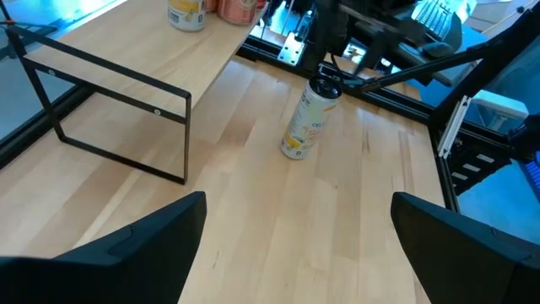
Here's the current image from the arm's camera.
Judging by the image, how wide do you think the lid seen at column 323, row 84 is? Tell me briefly. Answer: Maybe 5 cm.
In the actual world, the lid seen at column 323, row 84 is how far from the pink can seen at column 242, row 16? Tell me briefly. Answer: Best guess: 19 cm.
Report the depth value at the pink can seen at column 242, row 16. Tell me briefly. Answer: Around 47 cm.
